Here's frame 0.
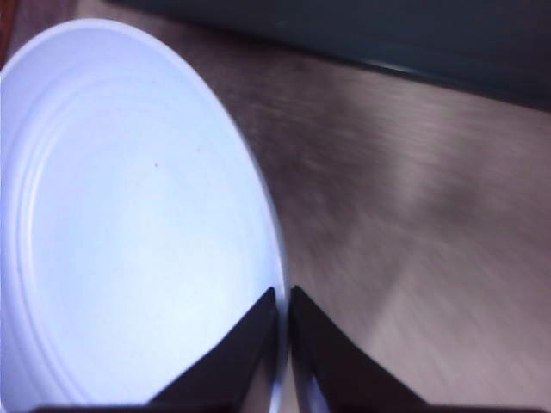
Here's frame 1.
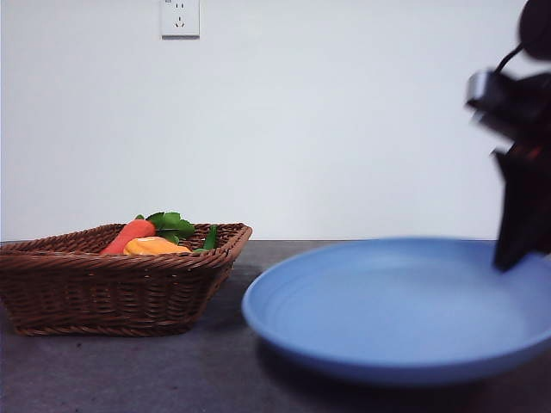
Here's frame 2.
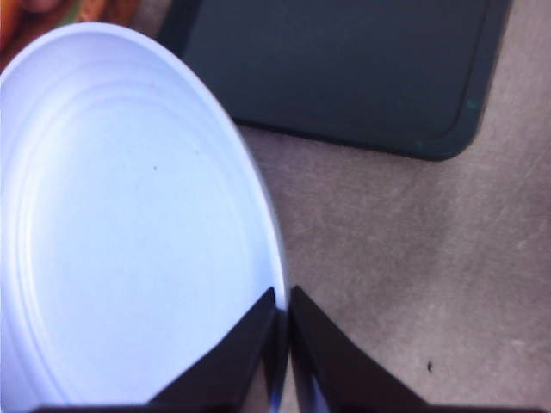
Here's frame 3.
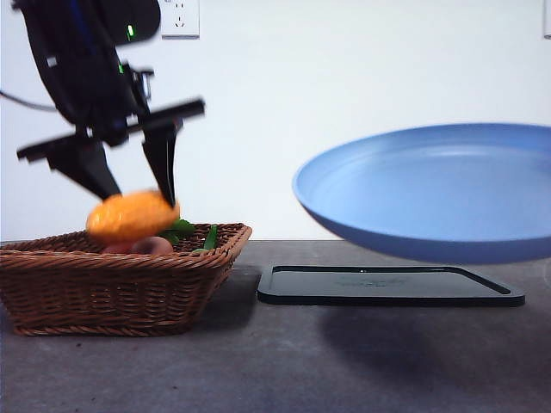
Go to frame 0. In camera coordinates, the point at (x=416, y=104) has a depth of 15.8 cm.
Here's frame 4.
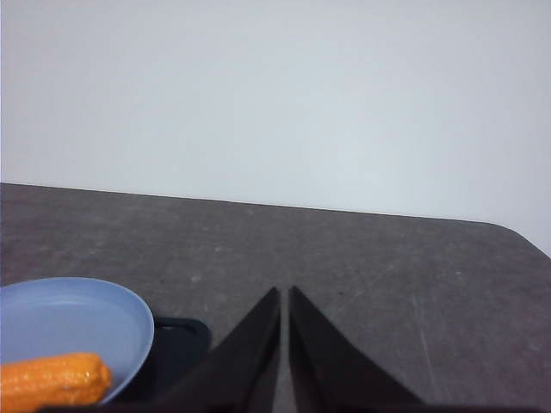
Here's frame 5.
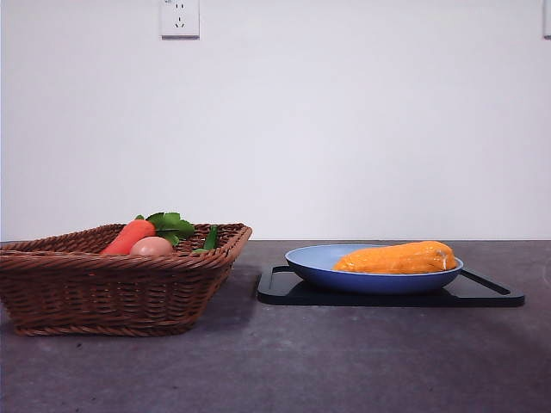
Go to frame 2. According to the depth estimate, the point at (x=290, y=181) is 28.0 cm from the camera.
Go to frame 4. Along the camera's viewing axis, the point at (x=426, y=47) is 67.1 cm out.
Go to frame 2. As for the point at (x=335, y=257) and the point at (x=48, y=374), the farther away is the point at (x=335, y=257).
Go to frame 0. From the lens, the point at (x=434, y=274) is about 15.5 cm away.
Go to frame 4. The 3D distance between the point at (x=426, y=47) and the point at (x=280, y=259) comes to 44.3 cm.
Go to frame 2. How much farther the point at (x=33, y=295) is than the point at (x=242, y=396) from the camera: 11.6 cm.
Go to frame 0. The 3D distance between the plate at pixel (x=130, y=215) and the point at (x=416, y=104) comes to 12.7 cm.
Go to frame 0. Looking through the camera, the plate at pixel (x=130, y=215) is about 16.4 cm away.
